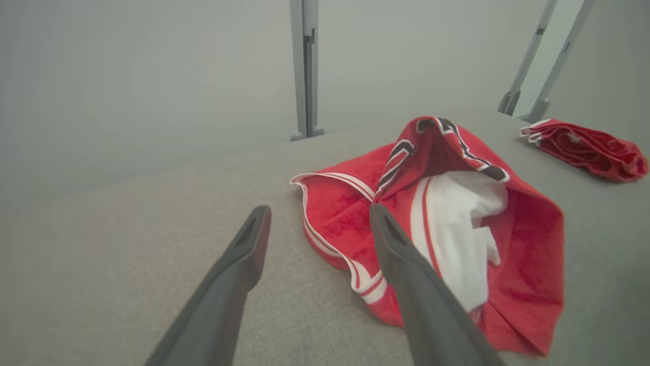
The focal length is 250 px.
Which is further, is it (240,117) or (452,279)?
(240,117)

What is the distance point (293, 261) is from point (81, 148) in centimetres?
59.6

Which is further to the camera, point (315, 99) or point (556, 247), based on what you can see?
point (315, 99)

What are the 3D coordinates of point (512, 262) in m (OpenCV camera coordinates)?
(0.157, 0.058, 0.205)

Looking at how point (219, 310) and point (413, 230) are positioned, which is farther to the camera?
point (413, 230)

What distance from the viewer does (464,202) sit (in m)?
0.199

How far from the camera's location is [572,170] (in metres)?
0.372

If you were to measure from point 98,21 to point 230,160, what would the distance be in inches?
14.40

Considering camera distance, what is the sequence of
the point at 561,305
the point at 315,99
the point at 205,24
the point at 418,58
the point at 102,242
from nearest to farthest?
the point at 561,305, the point at 102,242, the point at 205,24, the point at 315,99, the point at 418,58

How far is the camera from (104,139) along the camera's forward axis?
1.749ft

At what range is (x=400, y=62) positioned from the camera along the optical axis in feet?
2.553

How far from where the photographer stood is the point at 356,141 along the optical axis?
437 mm

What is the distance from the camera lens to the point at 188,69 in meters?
0.539

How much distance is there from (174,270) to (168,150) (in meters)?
0.488

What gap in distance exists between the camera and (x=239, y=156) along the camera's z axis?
1.348 ft

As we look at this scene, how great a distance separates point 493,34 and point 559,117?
0.437m

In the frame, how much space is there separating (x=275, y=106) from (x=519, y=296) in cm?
65.2

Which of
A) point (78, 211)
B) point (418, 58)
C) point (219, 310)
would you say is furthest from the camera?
point (418, 58)

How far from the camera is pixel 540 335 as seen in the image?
181 mm

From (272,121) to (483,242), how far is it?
2.038ft

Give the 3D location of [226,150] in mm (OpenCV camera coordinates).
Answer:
(-269, -118, 682)

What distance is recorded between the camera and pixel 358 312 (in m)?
0.204

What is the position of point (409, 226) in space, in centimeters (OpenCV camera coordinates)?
(7.1, 2.7, 20.8)
